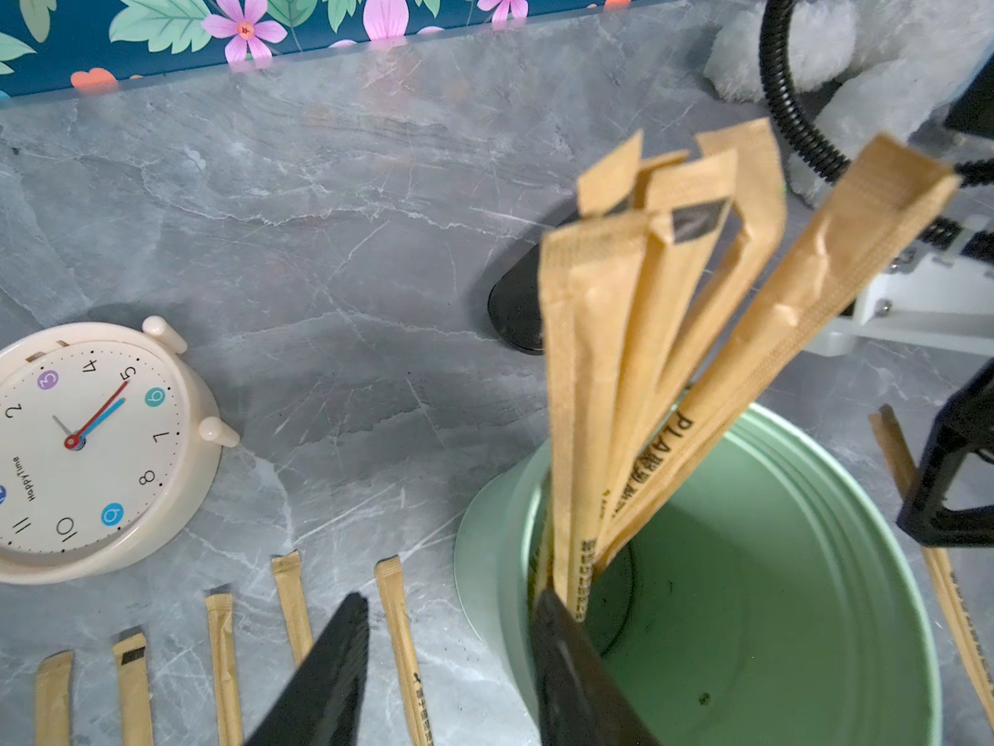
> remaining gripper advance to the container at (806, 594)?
1.8 centimeters
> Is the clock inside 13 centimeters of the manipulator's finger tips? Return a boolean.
False
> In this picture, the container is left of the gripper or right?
Right
